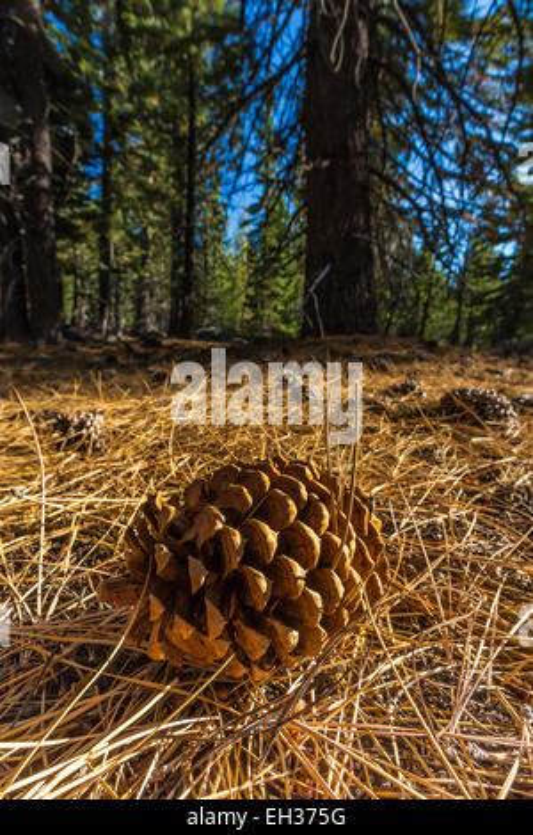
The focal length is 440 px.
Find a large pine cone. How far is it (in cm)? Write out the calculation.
Pixel: (249, 569)
Endpoints: (103, 601), (377, 533)
Span in pixels = √((377 - 103)² + (601 - 533)²) = 282 px
Physical span ≈ 17.0 cm
Distance = focal length · physical span / span in pixels = 440 · 17.0 / 282 = 26.5 cm
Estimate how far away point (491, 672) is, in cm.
27.9
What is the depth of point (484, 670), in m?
0.276
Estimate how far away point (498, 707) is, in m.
0.273
